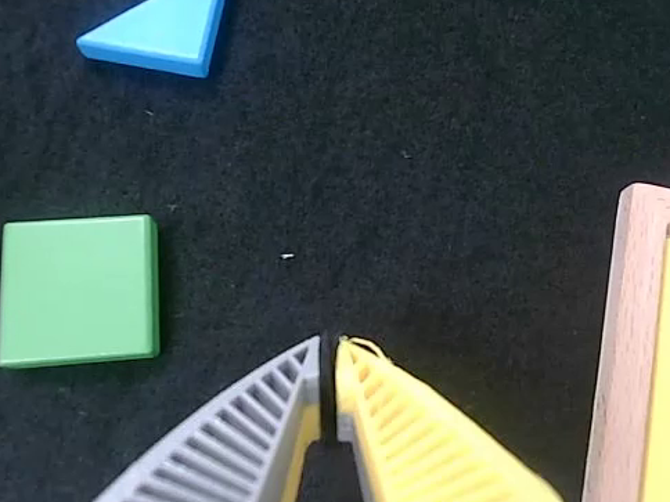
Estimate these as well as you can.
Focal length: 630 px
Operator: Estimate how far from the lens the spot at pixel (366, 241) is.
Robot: ~0.168 meters
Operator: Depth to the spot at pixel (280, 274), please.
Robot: ~0.165 meters
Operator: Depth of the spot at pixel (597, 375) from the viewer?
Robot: ~0.159 meters
